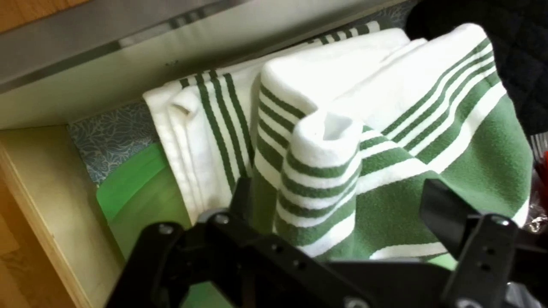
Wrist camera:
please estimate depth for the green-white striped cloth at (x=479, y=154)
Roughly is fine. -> The camera is separated from the green-white striped cloth at (x=479, y=154) by 26 cm.
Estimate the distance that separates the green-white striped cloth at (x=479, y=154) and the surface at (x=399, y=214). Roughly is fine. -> The segment joining the green-white striped cloth at (x=479, y=154) and the surface at (x=399, y=214) has a length of 9 cm.
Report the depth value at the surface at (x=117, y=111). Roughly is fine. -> The depth of the surface at (x=117, y=111) is 33 cm.
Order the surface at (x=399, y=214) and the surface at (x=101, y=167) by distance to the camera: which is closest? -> Of the surface at (x=399, y=214) and the surface at (x=101, y=167), the lower depth value goes to the surface at (x=399, y=214).
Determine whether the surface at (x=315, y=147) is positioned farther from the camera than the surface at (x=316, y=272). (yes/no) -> yes
